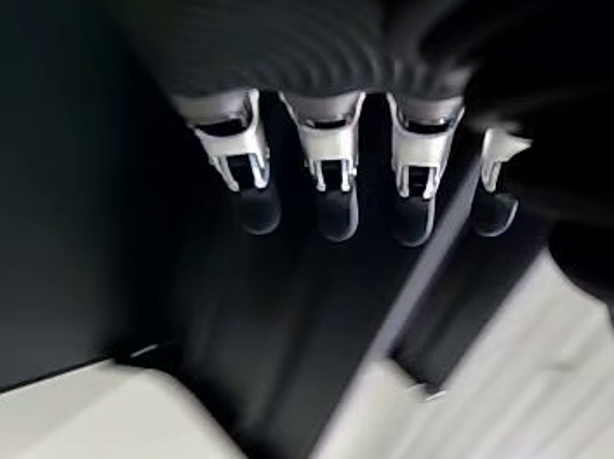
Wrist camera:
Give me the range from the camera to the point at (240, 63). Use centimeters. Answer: 9.4 centimeters.
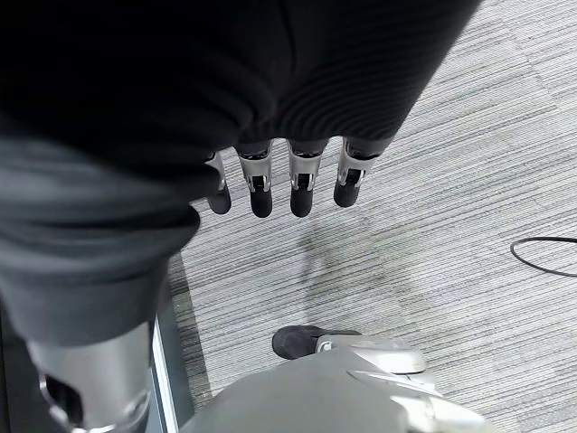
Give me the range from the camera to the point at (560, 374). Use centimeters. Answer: 51.2 centimeters.
